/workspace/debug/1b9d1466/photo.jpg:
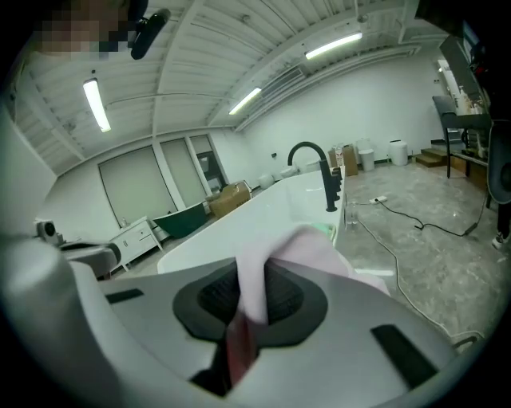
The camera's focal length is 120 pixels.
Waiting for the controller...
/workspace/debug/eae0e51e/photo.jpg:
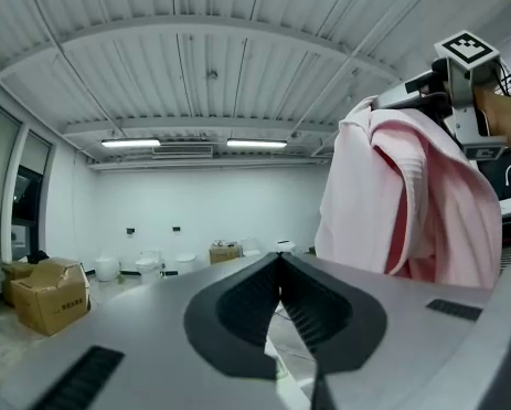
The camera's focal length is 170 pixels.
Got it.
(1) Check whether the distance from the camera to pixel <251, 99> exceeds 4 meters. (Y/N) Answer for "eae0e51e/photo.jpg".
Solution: N.
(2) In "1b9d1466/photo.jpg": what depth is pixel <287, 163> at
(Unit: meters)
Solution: 3.99 meters.
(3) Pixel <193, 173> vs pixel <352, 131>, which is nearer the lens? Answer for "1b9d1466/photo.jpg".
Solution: Pixel <352, 131>.
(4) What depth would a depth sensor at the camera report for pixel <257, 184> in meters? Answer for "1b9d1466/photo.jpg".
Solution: 4.94 meters.
